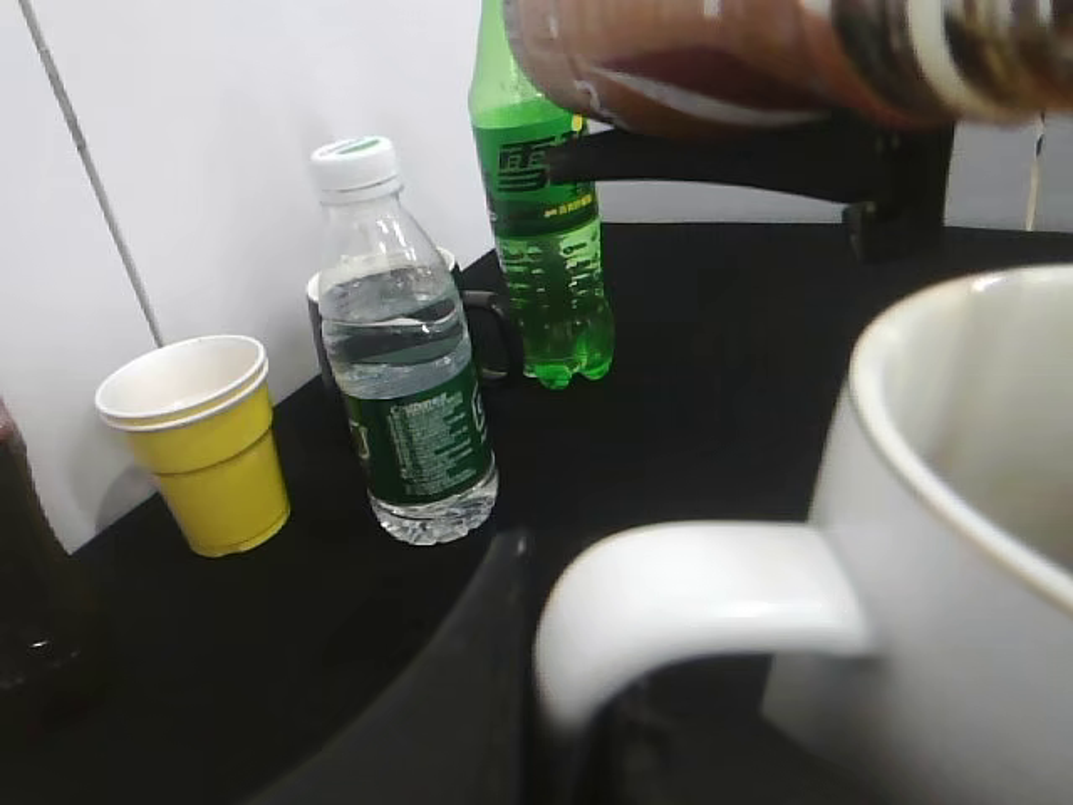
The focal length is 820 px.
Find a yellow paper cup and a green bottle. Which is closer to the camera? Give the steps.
Yellow paper cup: pixel (193, 438), depth ~ 35.1 cm
Green bottle: pixel (547, 218), depth ~ 44.3 cm
Depths: 35.1 < 44.3
Closer: yellow paper cup
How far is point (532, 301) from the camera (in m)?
0.467
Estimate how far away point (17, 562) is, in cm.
28.6
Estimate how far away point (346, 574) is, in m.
0.361
